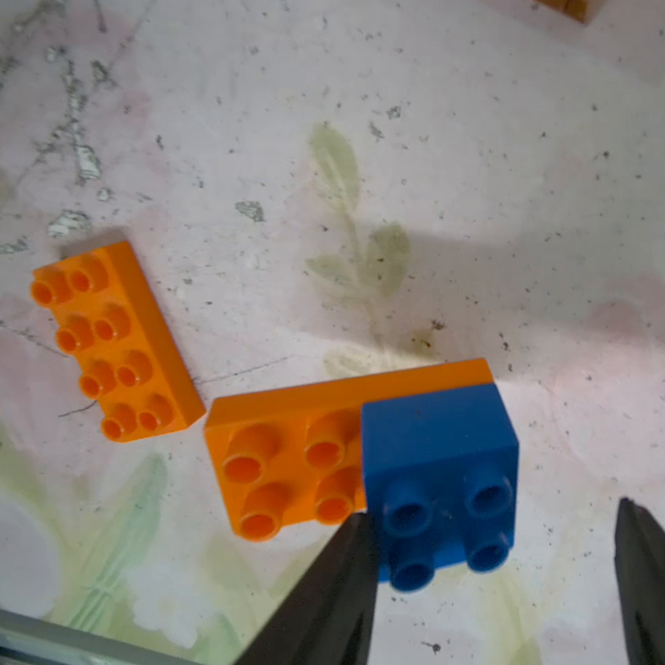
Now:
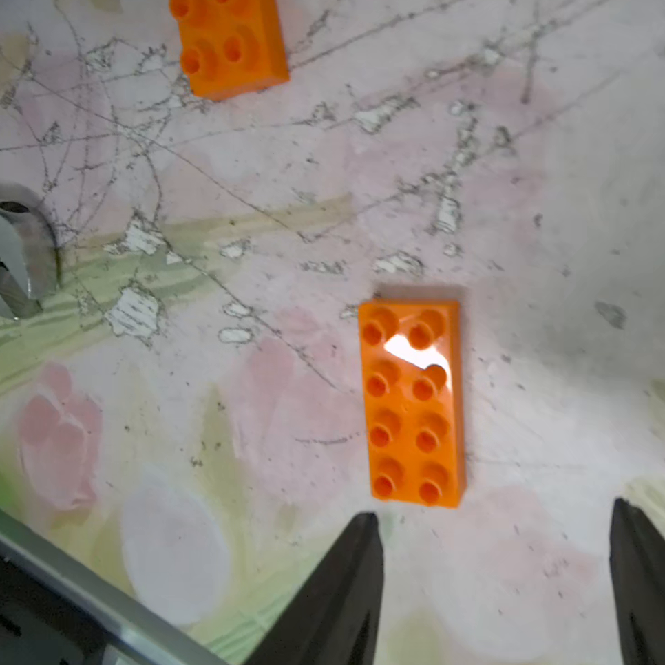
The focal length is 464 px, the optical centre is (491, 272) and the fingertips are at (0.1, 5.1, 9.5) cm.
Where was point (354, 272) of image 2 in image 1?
[36, 243]
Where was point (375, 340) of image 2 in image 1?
[48, 299]
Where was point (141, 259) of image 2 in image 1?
out of view
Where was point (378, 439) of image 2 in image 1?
[92, 388]
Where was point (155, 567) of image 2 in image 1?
out of view
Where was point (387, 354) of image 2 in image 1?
[68, 308]
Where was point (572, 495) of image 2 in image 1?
[287, 385]
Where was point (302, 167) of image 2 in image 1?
out of view
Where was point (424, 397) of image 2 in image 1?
[108, 337]
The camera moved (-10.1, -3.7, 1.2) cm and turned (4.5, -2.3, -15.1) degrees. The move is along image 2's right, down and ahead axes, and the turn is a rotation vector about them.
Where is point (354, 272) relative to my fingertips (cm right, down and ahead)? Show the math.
In image 1: (36, 243)
Lens distortion: small
With the camera's turn undone = (36, 243) rotated by (-4.5, 2.3, 15.1) degrees = (93, 170)
Shift in x = 93 - 354 = -261 px
Pixels from centre = 93 - 491 = -398 px
Depth = (focal length * move right - pixels from centre * move ahead) / shift = (464 * (-10.1) - (-398) * 1.2) / (-261) = (-4686.4 - (-477.6)) / (-261) = -4208.8 / (-261) = 16.1 cm
Right of the camera = (x - centre x) * depth / focal length = (354 - 491) * 16.1 / 464 = -4.8 cm
Down from the camera = (y - centre y) * depth / focal length = (272 - 272) * 16.1 / 464 = 0.0 cm
From the fingertips = (right, down, depth) - fingertips = (-4.8, 0.0, 16.1) - (0.1, 5.1, 9.5) = (-4.9, -5.1, 6.6) cm
Between the fingers? no
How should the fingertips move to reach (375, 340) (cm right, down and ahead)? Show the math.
In image 1: (48, 299)
Lens distortion: small
With the camera's turn undone = (48, 299) rotated by (-4.5, 2.3, 15.1) degrees = (86, 224)
Shift in x = 86 - 375 = -289 px
Pixels from centre = 86 - 491 = -405 px
Depth = (focal length * move right - pixels from centre * move ahead) / shift = (464 * (-10.1) - (-405) * 1.2) / (-289) = (-4686.4 - (-486)) / (-289) = -4200.4 / (-289) = 14.5 cm
Right of the camera = (x - centre x) * depth / focal length = (375 - 491) * 14.5 / 464 = -3.6 cm
Down from the camera = (y - centre y) * depth / focal length = (340 - 272) * 14.5 / 464 = 2.1 cm
From the fingertips = (right, down, depth) - fingertips = (-3.6, 2.1, 14.5) - (0.1, 5.1, 9.5) = (-3.7, -3.0, 5.0) cm
Between the fingers? no
